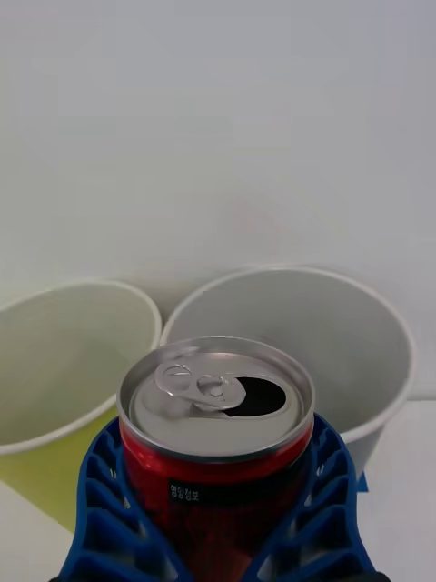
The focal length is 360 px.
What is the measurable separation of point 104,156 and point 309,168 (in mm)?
188

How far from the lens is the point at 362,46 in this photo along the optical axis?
0.894ft

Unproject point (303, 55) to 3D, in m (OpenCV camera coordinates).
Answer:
(0.070, -0.187, 0.277)

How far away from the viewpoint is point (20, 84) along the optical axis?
292mm

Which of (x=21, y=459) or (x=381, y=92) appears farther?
(x=381, y=92)

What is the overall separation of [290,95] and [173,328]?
0.730ft

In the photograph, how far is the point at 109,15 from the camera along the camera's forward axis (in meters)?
0.266

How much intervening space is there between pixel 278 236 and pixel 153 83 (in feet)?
0.584

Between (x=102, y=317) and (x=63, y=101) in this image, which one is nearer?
(x=63, y=101)

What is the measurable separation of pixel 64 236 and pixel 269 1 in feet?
0.902

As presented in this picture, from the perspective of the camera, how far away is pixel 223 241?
36.9 centimetres

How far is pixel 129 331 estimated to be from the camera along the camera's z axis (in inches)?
15.49

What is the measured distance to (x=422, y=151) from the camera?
1.026 feet

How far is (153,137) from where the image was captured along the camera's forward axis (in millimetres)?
315

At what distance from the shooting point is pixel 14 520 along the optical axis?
1.380 ft

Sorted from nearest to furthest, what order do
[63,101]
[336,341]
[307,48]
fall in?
1. [307,48]
2. [63,101]
3. [336,341]

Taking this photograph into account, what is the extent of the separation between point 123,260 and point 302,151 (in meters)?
0.210

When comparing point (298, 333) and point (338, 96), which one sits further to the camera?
point (298, 333)

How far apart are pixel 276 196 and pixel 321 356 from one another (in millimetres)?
188

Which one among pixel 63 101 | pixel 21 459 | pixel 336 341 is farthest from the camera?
pixel 336 341

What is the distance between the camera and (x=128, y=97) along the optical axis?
29.7cm

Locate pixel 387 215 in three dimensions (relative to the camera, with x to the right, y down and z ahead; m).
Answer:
(0.169, -0.077, 0.346)

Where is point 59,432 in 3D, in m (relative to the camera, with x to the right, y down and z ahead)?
(-0.107, 0.096, 0.245)
